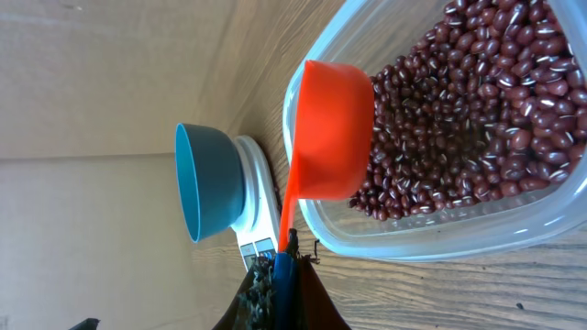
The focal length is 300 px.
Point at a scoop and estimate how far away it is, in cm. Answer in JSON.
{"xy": [333, 133], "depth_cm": 11.3}
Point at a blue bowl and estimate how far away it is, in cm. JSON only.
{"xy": [211, 180], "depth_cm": 35.2}
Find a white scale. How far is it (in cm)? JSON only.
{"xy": [255, 227], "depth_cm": 41.9}
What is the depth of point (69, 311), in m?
0.944
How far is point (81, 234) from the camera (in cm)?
100.8
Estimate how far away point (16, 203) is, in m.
0.956
